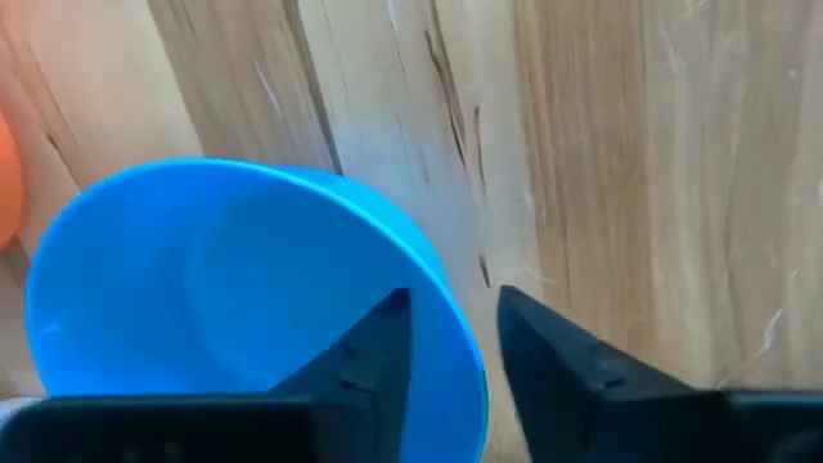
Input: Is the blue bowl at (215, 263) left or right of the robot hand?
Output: left
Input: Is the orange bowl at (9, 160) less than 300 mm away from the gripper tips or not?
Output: yep
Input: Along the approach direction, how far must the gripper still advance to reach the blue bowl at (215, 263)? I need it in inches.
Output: approx. 1.0 in
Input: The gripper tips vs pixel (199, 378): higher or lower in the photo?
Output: higher
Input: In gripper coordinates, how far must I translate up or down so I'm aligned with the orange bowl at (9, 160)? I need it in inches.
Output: up 1.1 in
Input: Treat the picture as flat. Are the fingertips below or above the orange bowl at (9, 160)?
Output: below
